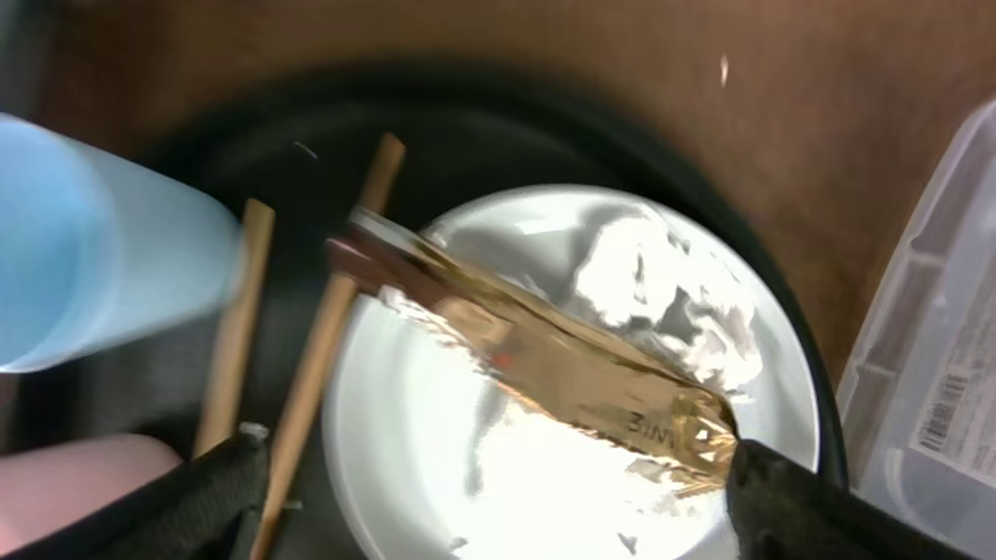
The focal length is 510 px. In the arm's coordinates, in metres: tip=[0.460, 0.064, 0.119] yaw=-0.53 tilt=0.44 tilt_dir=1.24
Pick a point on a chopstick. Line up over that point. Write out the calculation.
Chopstick: at (302, 403)
Spot straight below the gripper: (516, 376)
Error right in the picture ≈ -0.099 m
Error up in the picture ≈ -0.022 m
Picture right, in the arm's axes = (cos(yaw), sin(yaw)) = (cos(-0.53), sin(-0.53)) = (0.863, -0.506)
Picture up, in the arm's axes = (-sin(yaw), cos(yaw)) = (0.506, 0.863)
Move = error right × picture right + error up × picture up = -0.099 × (0.863, -0.506) + (-0.022) × (0.506, 0.863) = (-0.097, 0.031) m
Target = tip + move = (0.460, 0.064) + (-0.097, 0.031) = (0.363, 0.095) m
Length of the move = √((-0.097)² + 0.031²) = 0.102 m
Already lined up (within 0.02 m)? 0.102 ≥ 0.02, so no
